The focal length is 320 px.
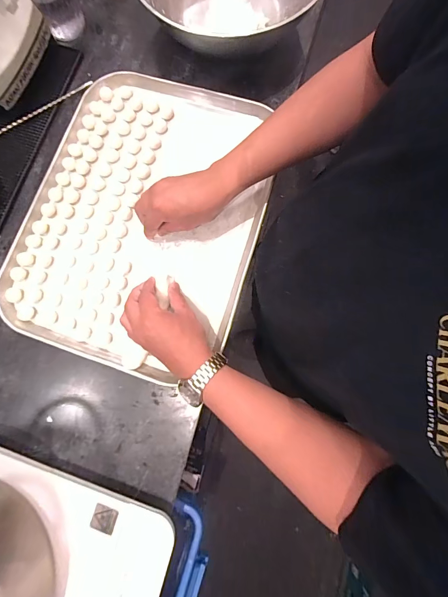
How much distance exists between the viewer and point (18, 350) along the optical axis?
1.617 ft

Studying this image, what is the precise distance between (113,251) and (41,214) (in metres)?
0.128

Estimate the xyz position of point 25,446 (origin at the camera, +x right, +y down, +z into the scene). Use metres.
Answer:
(-0.283, 0.199, 0.489)

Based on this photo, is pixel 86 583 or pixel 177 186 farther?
pixel 86 583

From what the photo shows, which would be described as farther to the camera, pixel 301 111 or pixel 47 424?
pixel 47 424

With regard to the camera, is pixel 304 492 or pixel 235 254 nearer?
pixel 304 492

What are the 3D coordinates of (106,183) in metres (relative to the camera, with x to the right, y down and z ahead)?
(-0.198, -0.199, 0.498)

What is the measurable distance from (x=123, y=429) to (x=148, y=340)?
15.3 cm

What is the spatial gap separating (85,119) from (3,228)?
0.229m

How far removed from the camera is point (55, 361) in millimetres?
492

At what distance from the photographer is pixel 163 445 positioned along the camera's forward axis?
483 mm

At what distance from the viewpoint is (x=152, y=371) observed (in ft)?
1.574

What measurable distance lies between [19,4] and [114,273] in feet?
1.448

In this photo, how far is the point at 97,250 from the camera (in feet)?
1.636

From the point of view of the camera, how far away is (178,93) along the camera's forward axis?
1.606ft

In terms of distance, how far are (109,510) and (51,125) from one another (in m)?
0.596

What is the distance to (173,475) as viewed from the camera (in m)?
0.481

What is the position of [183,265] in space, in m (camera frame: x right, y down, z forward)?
(-0.065, -0.062, 0.500)

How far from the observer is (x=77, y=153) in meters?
0.494

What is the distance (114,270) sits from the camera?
1.628 ft

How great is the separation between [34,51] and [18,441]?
60.5cm
